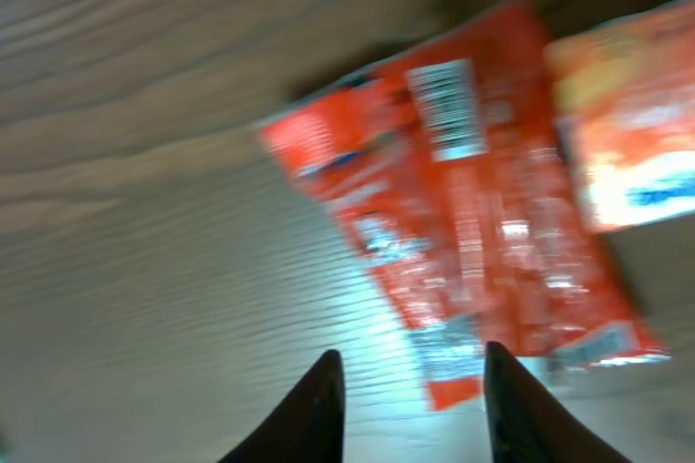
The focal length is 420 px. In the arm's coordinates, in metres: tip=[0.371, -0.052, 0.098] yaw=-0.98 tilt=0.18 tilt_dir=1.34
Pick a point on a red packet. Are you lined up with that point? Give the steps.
Red packet: pixel (485, 220)
Going straight down, the gripper lands at: (429, 259)
Gap right in the picture ≈ 0.021 m
Gap up in the picture ≈ 0.017 m
Picture right, in the arm's axes = (cos(yaw), sin(yaw)) = (cos(-0.98), sin(-0.98)) = (0.557, -0.830)
Picture up, in the arm's axes = (-sin(yaw), cos(yaw)) = (0.830, 0.557)
Move = gap right · picture right + gap up · picture up = 0.021 · (0.557, -0.830) + 0.017 · (0.830, 0.557) = (0.026, -0.008) m
Goal = tip + move = (0.371, -0.052) + (0.026, -0.008) = (0.397, -0.060) m
Distance to move = √(0.026² + (-0.008)²) = 0.027 m
Lined up (within 0.02 m)? 0.027 ≥ 0.02, so no
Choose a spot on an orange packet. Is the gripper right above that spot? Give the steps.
Orange packet: pixel (646, 116)
Going straight down, the gripper lands at: (429, 259)
Gap right in the picture ≈ 0.074 m
Gap up in the picture ≈ 0.058 m
Picture right, in the arm's axes = (cos(yaw), sin(yaw)) = (cos(-0.98), sin(-0.98)) = (0.557, -0.830)
Picture up, in the arm's axes = (-sin(yaw), cos(yaw)) = (0.830, 0.557)
Move = gap right · picture right + gap up · picture up = 0.074 · (0.557, -0.830) + 0.058 · (0.830, 0.557) = (0.089, -0.029) m
Goal = tip + move = (0.371, -0.052) + (0.089, -0.029) = (0.460, -0.081) m
Distance to move = √(0.089² + (-0.029)²) = 0.094 m
Lined up (within 0.02 m)? 0.094 ≥ 0.02, so no
